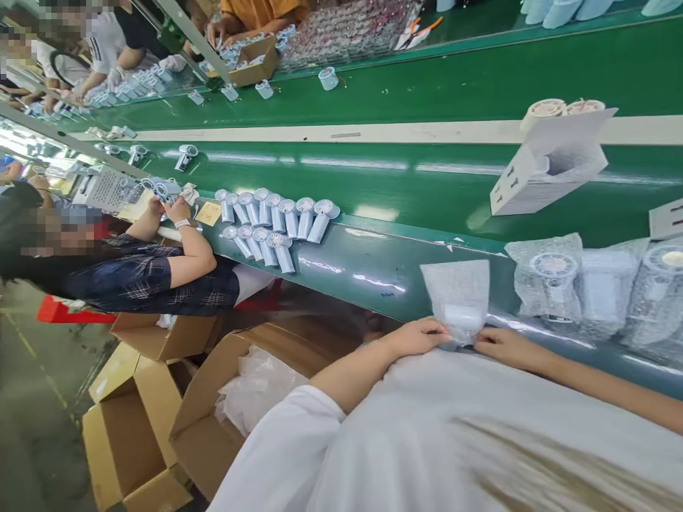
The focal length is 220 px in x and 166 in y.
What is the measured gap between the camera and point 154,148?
1.023 meters

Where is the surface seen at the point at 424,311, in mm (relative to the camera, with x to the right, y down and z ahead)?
(180, 167, 539)

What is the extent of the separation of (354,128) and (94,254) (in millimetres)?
991

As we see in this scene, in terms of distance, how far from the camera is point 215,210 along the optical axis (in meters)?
0.800

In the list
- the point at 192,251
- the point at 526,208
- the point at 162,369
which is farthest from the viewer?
the point at 162,369

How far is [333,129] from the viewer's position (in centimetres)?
73.1

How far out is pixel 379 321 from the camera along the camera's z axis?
1308 mm

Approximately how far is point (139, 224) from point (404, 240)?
3.378 feet

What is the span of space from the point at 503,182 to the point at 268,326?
94.6 cm

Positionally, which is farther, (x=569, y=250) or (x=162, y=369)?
(x=162, y=369)

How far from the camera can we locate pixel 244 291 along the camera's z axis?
0.919 m

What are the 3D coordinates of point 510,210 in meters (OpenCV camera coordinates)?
(0.345, -0.125, 0.536)

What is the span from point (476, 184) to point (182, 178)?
118.2cm

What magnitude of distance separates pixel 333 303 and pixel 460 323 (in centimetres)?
95.8

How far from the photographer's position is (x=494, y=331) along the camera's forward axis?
0.449m

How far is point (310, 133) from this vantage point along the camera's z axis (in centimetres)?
75.4

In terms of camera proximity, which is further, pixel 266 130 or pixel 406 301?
pixel 266 130

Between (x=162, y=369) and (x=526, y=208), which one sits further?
(x=162, y=369)

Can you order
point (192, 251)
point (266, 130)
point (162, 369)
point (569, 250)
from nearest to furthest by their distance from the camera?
point (569, 250), point (192, 251), point (266, 130), point (162, 369)

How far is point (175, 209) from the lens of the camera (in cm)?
72.7

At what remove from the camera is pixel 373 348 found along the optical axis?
393mm

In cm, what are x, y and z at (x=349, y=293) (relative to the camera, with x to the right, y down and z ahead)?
(1.7, 13.2, 59.3)

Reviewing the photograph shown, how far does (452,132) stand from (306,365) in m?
0.932
